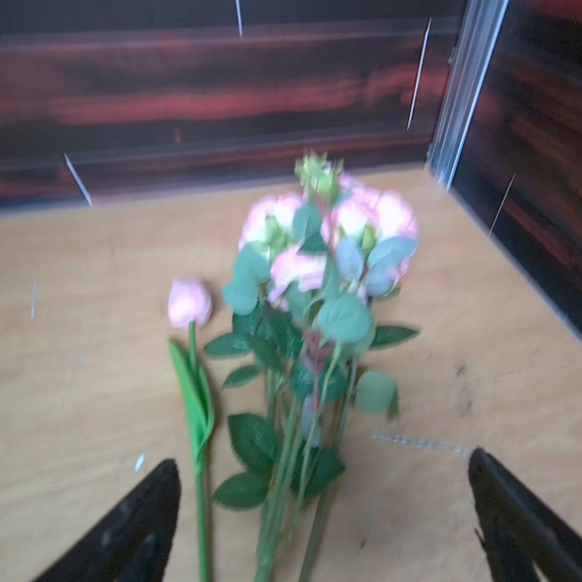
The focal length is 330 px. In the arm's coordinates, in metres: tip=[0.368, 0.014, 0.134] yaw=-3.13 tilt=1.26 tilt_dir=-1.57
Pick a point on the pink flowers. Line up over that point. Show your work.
Pink flowers: at (325, 241)
Going straight down, the gripper lands at: (316, 555)
Offset right in the image ~ 0.005 m
Offset up in the image ~ 0.164 m
Image right, in the arm's axes = (cos(yaw), sin(yaw)) = (cos(-3.13), sin(-3.13)) = (-1.000, -0.012)
Image up, in the arm's axes = (-sin(yaw), cos(yaw)) = (0.012, -1.000)
Move = offset right * image right + offset up * image up = 0.005 * (-1.000, -0.012) + 0.164 * (0.012, -1.000) = (-0.003, -0.164) m
New position = tip + move = (0.368, 0.014) + (-0.003, -0.164) = (0.365, -0.150) m
Length of the move = sqrt((-0.003)**2 + (-0.164)**2) = 0.164 m
Lined up already (within 0.02 m)? 0.164 >= 0.02, so no
